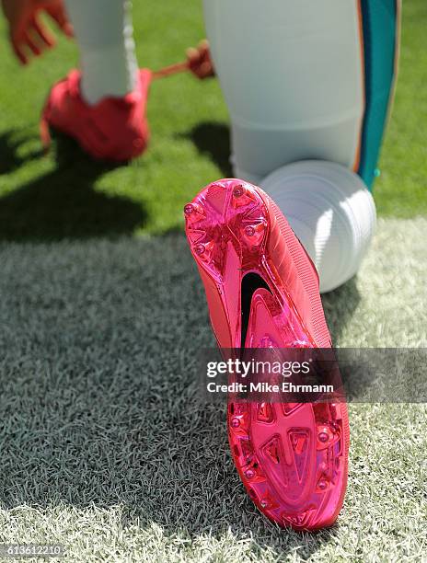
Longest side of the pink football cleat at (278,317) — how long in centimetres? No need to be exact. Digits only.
29
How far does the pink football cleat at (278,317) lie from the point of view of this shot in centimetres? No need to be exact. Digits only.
90
